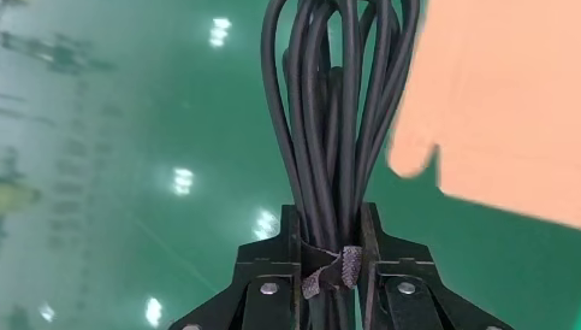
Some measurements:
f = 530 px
### Estimate how far from the lens the point at column 474, row 105 is. [inches]
17.9 inches

### the point at column 515, row 233 vs the point at column 307, row 108, which is further away
the point at column 515, row 233

### I'd like the distance from the camera to the point at column 493, row 165. [inches]
17.0 inches

### Report the depth value at the point at column 538, row 143. [inches]
16.0 inches

### Camera-to-point at column 472, row 163 range (inches)?
17.6 inches

